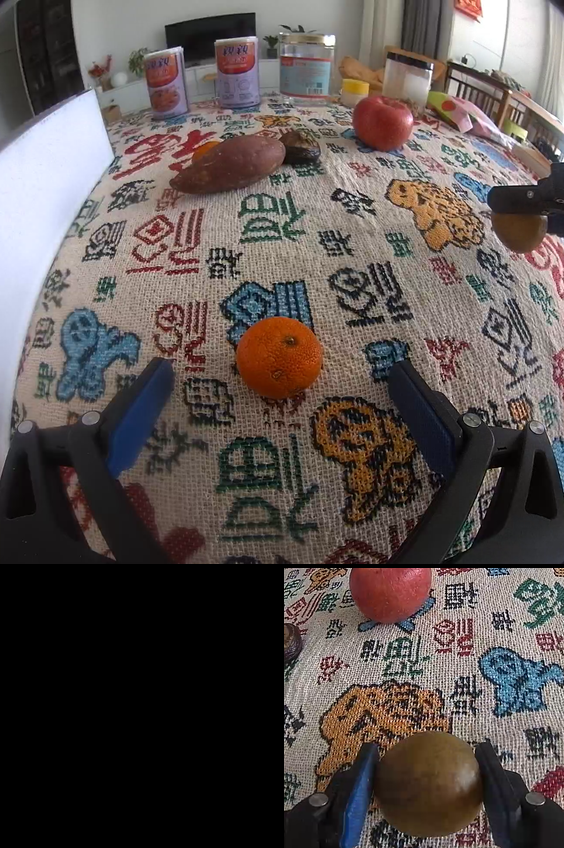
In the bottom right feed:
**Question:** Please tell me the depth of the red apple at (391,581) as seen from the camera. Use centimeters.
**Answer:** 17.0 cm

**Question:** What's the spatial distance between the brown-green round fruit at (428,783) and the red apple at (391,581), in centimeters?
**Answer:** 14.2 cm

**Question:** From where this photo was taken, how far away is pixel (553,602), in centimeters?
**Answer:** 19.3 cm

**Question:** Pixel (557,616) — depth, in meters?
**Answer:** 0.186 m

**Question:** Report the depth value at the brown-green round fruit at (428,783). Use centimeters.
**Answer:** 9.2 cm

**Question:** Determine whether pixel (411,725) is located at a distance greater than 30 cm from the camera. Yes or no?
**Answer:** No

